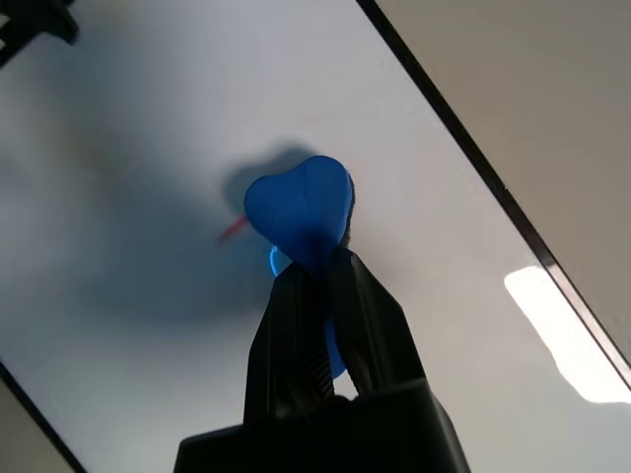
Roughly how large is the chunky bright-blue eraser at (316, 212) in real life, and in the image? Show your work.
Actual size ≈ 3.2 cm
Opposite edges: (273, 175), (344, 236)
Apparent size = √((344 - 273)² + (236 - 175)²) = 94 px
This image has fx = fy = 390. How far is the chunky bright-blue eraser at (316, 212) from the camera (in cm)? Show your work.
Depth = focal length × actual size / apparent size = 390 × 3.2 / 94 = 13.3 cm
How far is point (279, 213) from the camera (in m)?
0.128
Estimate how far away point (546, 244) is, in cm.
14.9
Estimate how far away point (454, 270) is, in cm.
15.1
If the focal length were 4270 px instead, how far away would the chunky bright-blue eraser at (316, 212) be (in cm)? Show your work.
Depth = focal length × actual size / apparent size = 4270 × 3.2 / 94 = 145.4 cm
